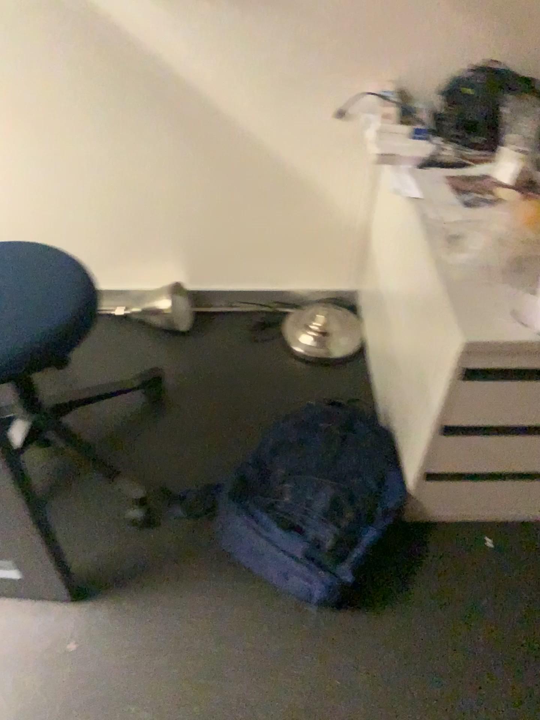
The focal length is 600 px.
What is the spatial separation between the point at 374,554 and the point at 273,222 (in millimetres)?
977

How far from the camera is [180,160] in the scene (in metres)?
1.63

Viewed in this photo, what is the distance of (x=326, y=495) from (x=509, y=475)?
0.39 metres

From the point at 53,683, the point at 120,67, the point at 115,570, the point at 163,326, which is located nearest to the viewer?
the point at 53,683

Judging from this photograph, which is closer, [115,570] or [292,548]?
[292,548]

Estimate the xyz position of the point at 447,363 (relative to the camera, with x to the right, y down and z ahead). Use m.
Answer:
(0.33, 0.02, 1.10)

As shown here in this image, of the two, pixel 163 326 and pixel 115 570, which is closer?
pixel 115 570

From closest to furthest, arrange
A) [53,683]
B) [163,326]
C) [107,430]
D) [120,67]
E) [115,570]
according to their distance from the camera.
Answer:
[53,683] < [115,570] < [120,67] < [107,430] < [163,326]

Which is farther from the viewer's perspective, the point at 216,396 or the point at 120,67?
the point at 216,396

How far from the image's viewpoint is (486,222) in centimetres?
119

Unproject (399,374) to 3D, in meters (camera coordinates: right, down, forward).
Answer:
(0.34, 0.06, 1.57)

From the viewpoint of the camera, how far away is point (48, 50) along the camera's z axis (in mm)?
1439

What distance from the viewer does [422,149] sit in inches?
58.2

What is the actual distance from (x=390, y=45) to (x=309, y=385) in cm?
91

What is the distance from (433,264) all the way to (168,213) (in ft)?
2.85

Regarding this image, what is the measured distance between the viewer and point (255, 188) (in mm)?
1692

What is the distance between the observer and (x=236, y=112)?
154cm

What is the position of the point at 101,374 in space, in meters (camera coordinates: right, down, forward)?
(-0.49, 0.06, 1.76)

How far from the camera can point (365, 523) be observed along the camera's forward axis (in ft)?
4.25

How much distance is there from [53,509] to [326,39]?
129 centimetres

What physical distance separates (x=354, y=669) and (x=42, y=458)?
85 cm

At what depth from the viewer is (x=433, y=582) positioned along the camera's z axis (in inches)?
52.8

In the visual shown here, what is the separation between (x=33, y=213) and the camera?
1750 mm
